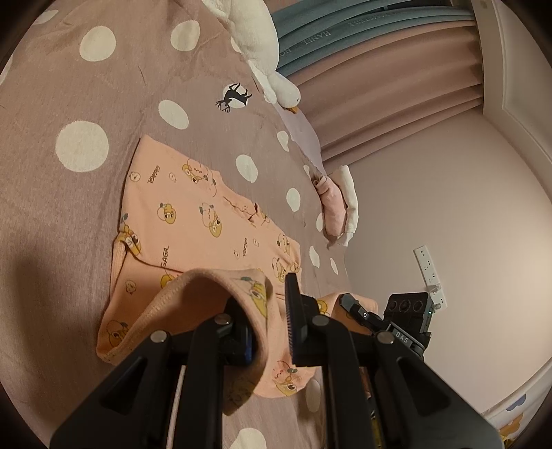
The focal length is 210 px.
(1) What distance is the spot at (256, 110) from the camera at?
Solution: 461 mm
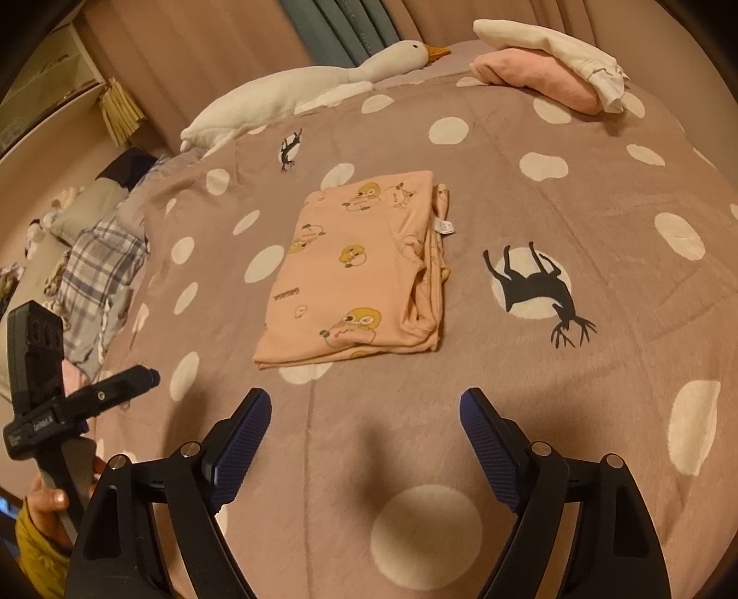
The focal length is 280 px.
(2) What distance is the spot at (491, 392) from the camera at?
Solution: 164 mm
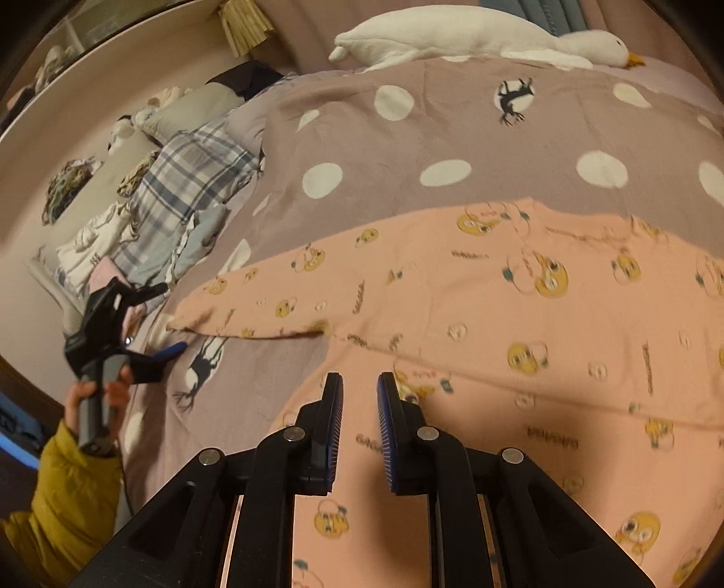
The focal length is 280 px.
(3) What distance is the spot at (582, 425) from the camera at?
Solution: 105 mm
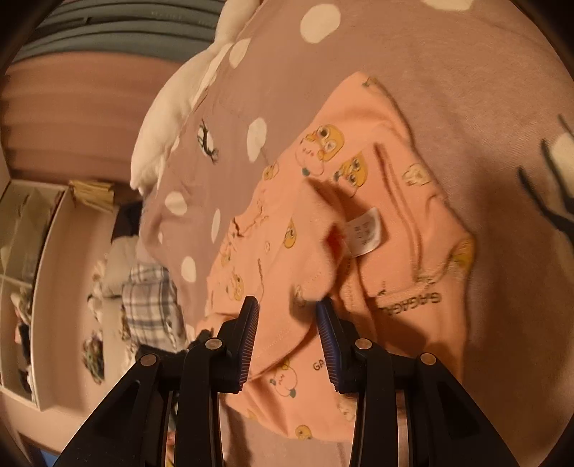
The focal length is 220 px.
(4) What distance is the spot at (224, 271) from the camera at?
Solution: 326 mm
